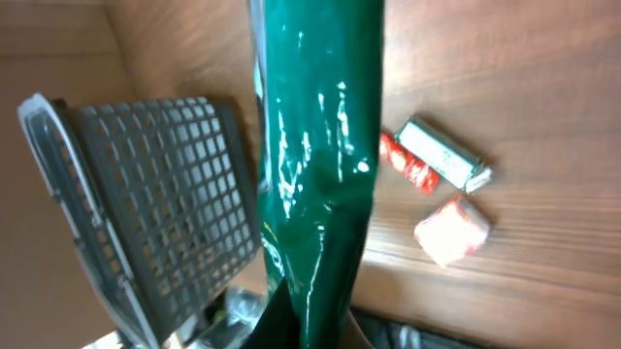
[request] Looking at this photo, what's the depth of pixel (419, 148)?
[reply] 35.2 centimetres
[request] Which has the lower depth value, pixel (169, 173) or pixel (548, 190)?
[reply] Pixel (548, 190)
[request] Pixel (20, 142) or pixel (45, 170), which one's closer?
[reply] Pixel (45, 170)
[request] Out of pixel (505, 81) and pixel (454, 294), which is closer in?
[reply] Pixel (505, 81)
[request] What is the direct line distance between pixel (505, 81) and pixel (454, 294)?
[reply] 27.8 centimetres
